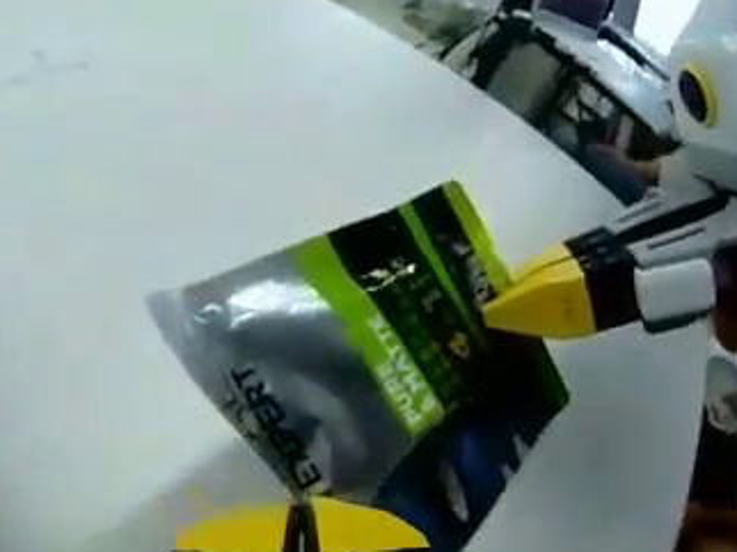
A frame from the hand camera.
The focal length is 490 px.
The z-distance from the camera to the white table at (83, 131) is 10.6 in.
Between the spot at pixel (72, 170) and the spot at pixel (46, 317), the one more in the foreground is the spot at pixel (46, 317).
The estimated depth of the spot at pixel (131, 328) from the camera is 7.8 in.
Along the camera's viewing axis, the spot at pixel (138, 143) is 11.1 in out.
